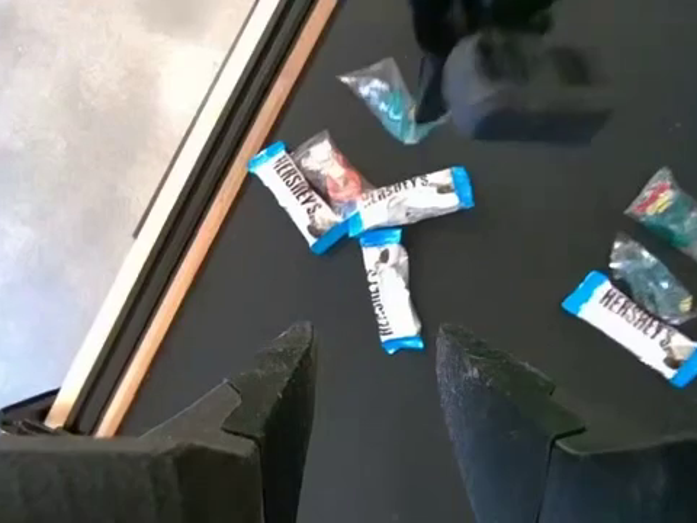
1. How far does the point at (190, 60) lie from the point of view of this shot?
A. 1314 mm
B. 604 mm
A
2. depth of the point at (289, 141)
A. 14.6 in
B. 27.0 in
A
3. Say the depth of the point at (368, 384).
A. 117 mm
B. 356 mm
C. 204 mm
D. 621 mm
B
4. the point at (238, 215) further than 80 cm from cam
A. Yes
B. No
B
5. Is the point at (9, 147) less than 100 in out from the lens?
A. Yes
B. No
A
